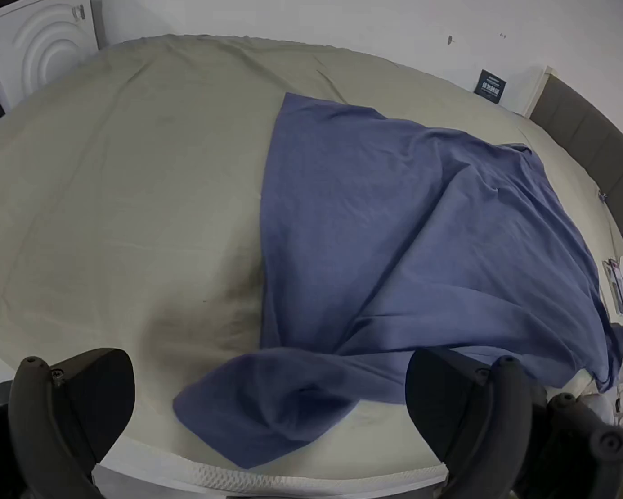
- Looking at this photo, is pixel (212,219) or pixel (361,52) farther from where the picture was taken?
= pixel (361,52)
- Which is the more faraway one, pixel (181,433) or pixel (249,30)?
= pixel (249,30)
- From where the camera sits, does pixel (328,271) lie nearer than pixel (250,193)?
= yes
